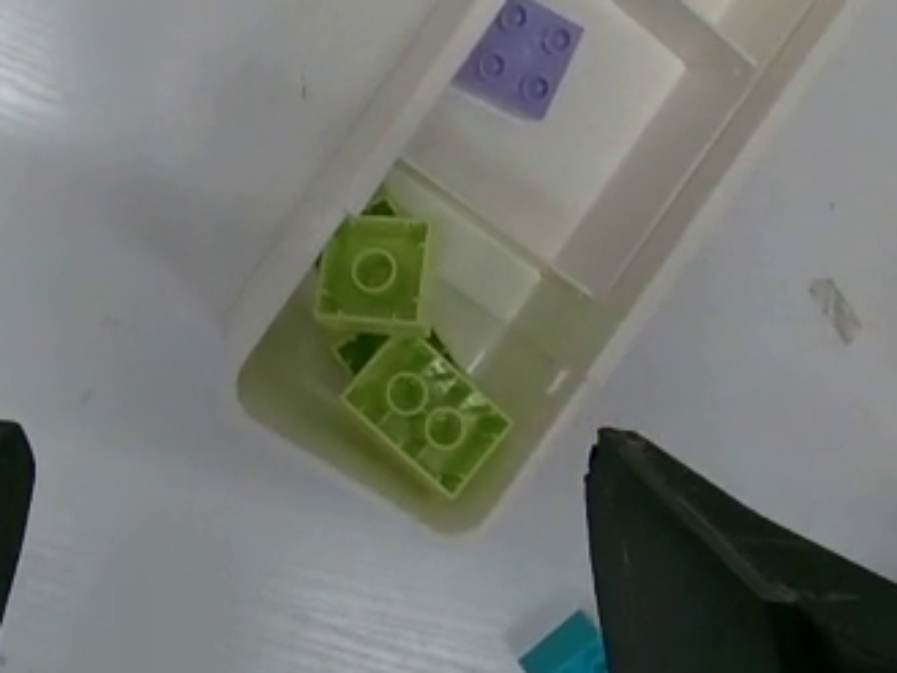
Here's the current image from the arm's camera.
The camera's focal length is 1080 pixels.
Query: With 4.8 inches more along my pointing direction, would I still be short of the purple lego located at (522, 58)?
Result: Yep.
Query: Is the purple lego located at (522, 58) leftward or rightward of the gripper?
Result: Right.
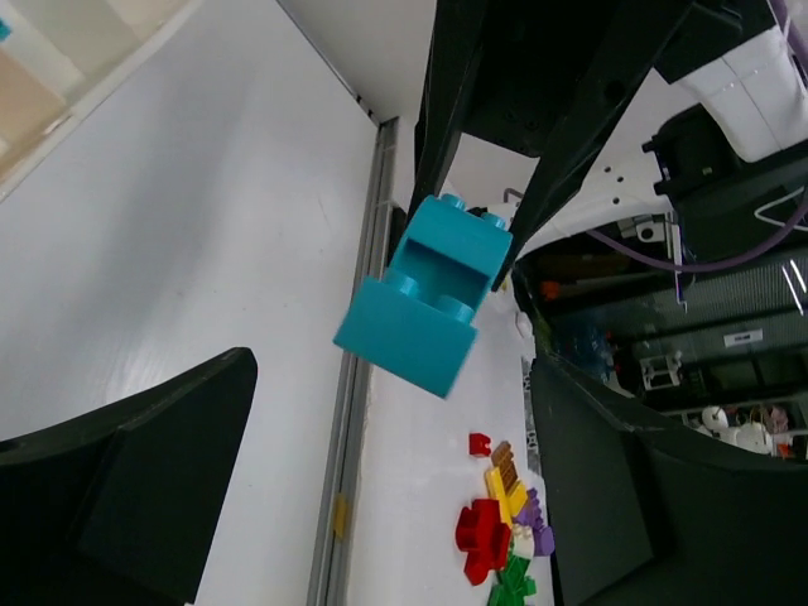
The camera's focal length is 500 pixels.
Query: With 15 inches more along my pointing direction, would I still be short of the rail located at (359, 417)?
Result: Nope.
Query: Is the rail located at (359, 417) leftward or rightward of the gripper?
Result: Left.
